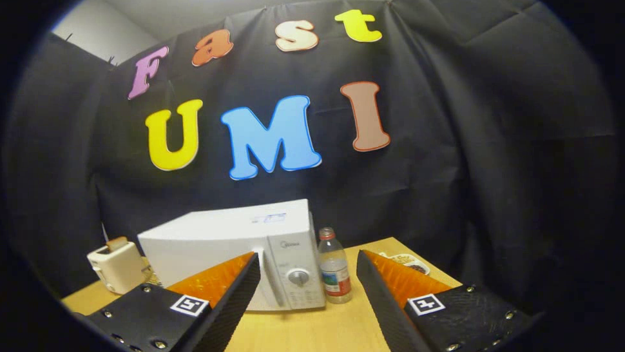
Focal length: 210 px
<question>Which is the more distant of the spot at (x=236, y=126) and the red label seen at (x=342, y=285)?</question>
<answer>the spot at (x=236, y=126)</answer>
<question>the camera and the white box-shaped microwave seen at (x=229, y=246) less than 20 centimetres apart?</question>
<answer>no</answer>
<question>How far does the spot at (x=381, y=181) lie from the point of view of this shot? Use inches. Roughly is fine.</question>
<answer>29 inches</answer>
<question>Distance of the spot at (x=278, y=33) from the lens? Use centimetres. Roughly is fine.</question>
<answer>74 centimetres</answer>
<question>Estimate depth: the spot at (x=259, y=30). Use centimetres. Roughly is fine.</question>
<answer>74 centimetres</answer>
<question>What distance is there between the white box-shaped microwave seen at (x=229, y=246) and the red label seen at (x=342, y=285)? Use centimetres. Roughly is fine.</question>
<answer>24 centimetres</answer>
